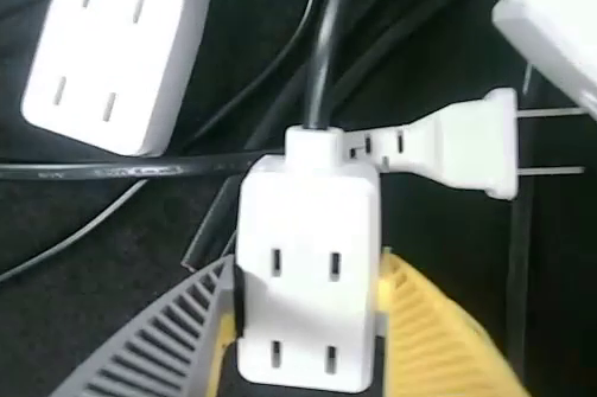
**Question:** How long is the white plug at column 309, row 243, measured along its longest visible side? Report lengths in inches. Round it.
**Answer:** 2

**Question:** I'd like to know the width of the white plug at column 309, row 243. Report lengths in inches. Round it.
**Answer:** 1

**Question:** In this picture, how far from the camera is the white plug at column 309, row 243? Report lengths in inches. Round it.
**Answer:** 4

